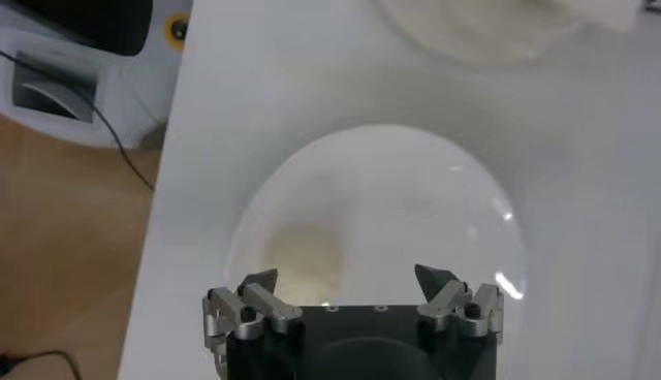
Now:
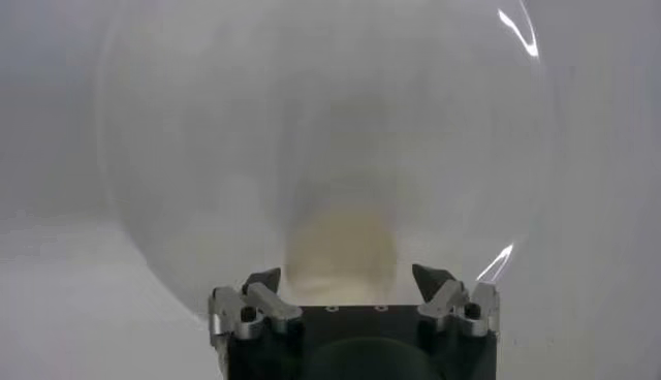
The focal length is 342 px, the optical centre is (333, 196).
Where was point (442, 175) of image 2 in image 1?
hidden
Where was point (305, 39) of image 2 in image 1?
[363, 211]
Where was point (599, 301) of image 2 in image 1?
out of view
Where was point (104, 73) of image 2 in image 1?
[242, 222]
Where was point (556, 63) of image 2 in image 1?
[538, 247]
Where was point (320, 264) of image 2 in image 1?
hidden
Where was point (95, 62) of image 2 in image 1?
[233, 205]
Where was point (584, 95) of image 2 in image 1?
[558, 272]
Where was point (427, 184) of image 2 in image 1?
hidden
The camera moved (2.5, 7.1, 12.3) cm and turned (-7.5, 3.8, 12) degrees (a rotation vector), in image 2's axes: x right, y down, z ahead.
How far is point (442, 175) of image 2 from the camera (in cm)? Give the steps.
Same point in image 1: hidden, so can't triangulate
Depth ≈ 26.7 cm
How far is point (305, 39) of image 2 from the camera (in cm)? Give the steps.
Same point in image 1: (363, 211)
Lens distortion: small
Without the rotation = (363, 211) rotated by (7.5, -3.8, -12) degrees = (338, 162)
Parallax in y = 162 − 39 = 123 px
Pixels from centre = 162 − 196 = -34 px
Depth = (focal length × move down − pixels from centre × move ahead) / parallax = (342 × 7.1 − (-34) × 12.3) / 123 = (2428.2 − (-418.2)) / 123 = 2846.4 / 123 = 23.1 cm
